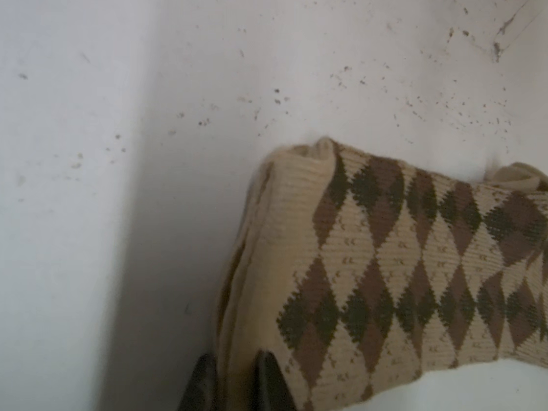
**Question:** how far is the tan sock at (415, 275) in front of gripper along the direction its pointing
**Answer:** 1.6 inches ahead.

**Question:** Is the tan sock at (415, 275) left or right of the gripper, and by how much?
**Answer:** 2.9 inches right, more or less.

